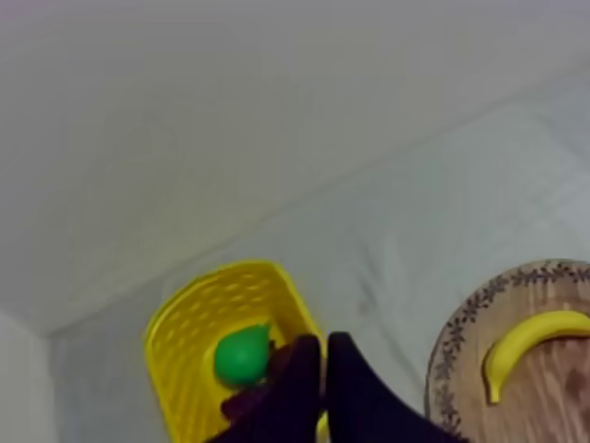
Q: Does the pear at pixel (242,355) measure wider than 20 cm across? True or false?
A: false
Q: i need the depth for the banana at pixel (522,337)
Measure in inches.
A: I'd say 18.7 in.
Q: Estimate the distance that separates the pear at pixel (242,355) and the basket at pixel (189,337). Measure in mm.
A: Around 70 mm, point to point.
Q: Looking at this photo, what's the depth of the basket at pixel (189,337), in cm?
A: It's about 54.0 cm away.
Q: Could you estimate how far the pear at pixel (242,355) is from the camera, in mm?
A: About 538 mm.
